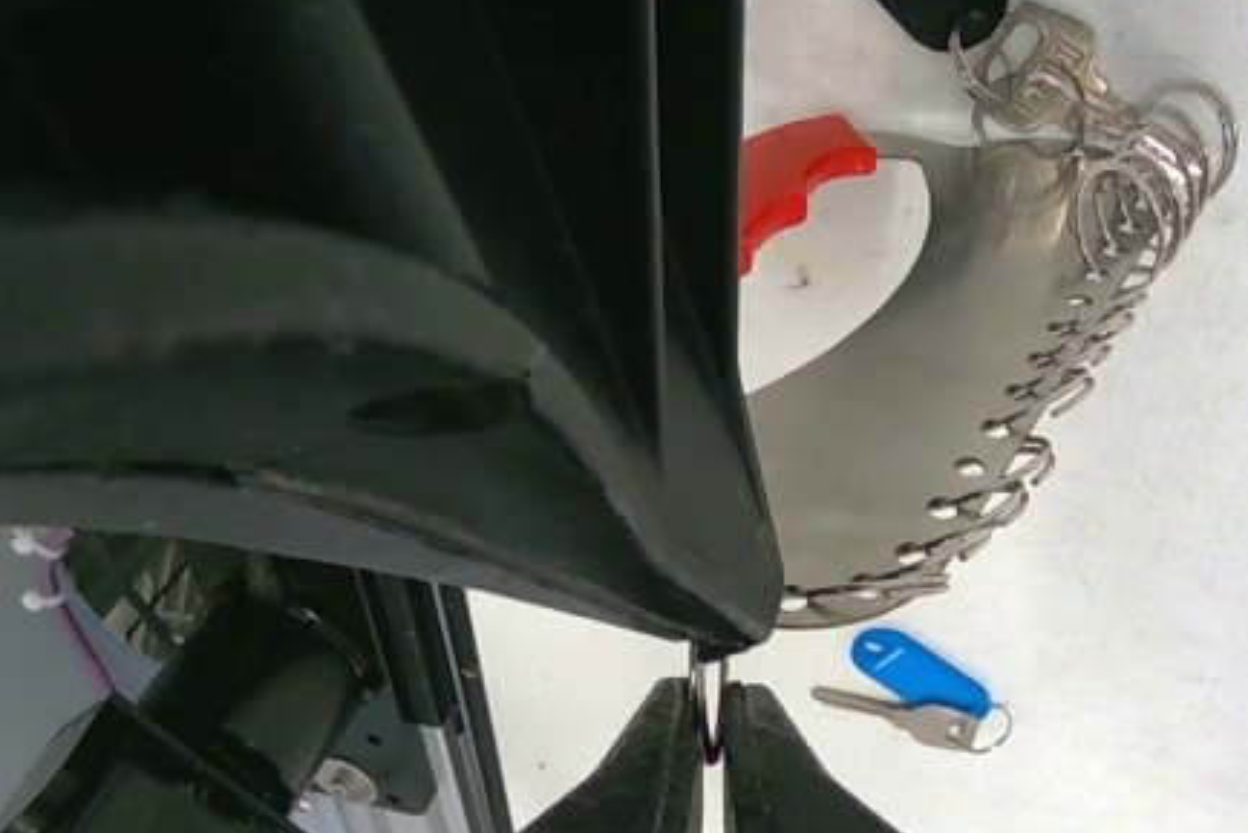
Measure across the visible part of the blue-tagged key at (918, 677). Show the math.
Actual span ≈ 4.7 cm
Edge pixels: (860, 637), (979, 719)
Span in the image = sqrt((979 - 860)^2 + (719 - 637)^2) = 145 px
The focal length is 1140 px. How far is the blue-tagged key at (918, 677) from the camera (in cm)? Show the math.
Depth = focal length * actual span / span in the image = 1140 * 4.7 / 145 = 37.0 cm
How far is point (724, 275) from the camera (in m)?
0.106
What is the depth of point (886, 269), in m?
0.264
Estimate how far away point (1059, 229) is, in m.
0.240
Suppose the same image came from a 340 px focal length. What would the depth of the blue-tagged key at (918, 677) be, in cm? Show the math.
Depth = focal length * actual span / span in the image = 340 * 4.7 / 145 = 11.0 cm
